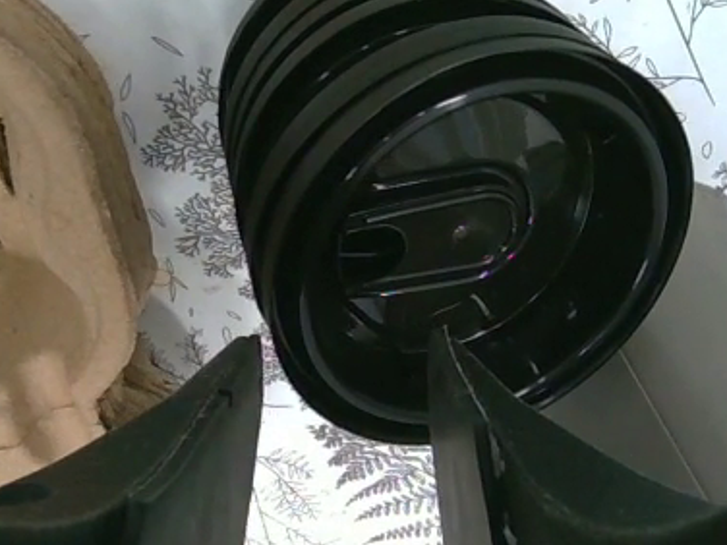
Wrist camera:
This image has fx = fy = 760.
### The surface at (472,53) and the surface at (202,252): how much farther off is the second one? Answer in a sentence.
The gap is 0.116 meters.

### Between the surface at (528,128) and the surface at (246,283), which is further from where the shot was taken? Answer in a sentence.
It would be the surface at (246,283).

### For my depth test, please say which of the surface at (629,344) and the surface at (546,497) is the farther object. Answer in a sentence.
The surface at (629,344) is more distant.

### How far off is the surface at (163,354) from whoever took this picture? Answer in a sentence.
It's about 0.265 meters away.

### Measure the straight-line distance from the surface at (163,354) to the surface at (202,252). Tell me briefly.
About 0.046 meters apart.

### How far is the surface at (629,344) to the surface at (546,497)? Tell me briefly.
Approximately 0.141 meters.

